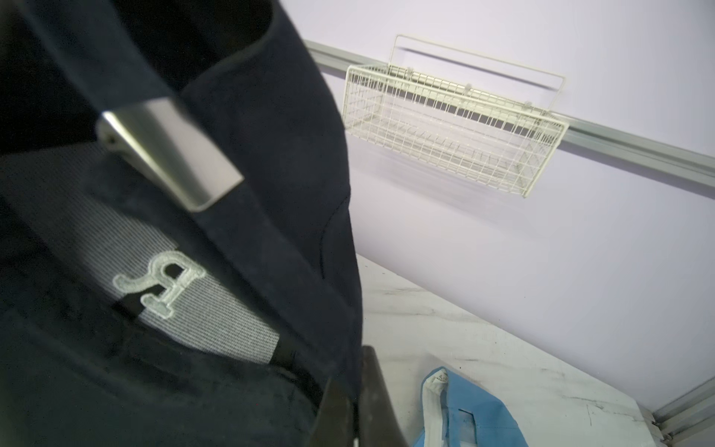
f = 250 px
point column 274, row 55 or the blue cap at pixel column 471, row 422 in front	point column 274, row 55
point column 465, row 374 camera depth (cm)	44.8
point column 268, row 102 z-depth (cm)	6.7
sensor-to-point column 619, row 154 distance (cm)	35.4
